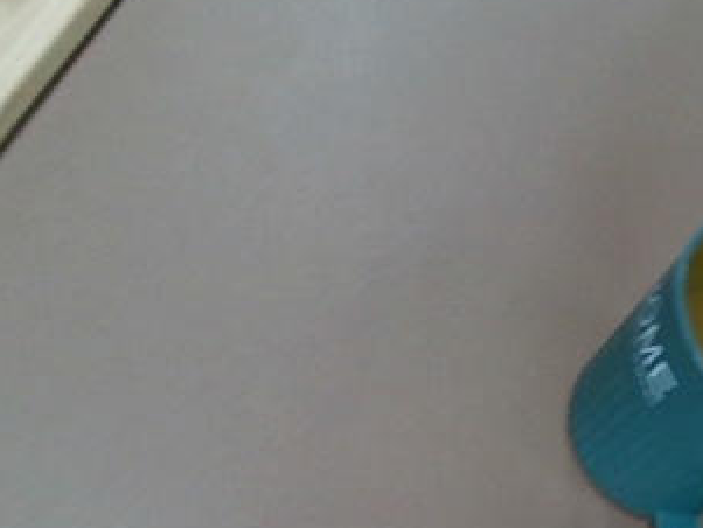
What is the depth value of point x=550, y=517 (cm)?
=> It's 32.0cm away.
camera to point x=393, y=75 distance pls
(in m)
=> Approximately 0.420m.
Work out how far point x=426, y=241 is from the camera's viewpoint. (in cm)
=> That's 37.5cm.
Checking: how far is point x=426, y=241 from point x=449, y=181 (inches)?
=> 1.3in or so.
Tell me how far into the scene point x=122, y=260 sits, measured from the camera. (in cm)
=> Around 34.5cm.
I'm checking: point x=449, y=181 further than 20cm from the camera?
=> yes
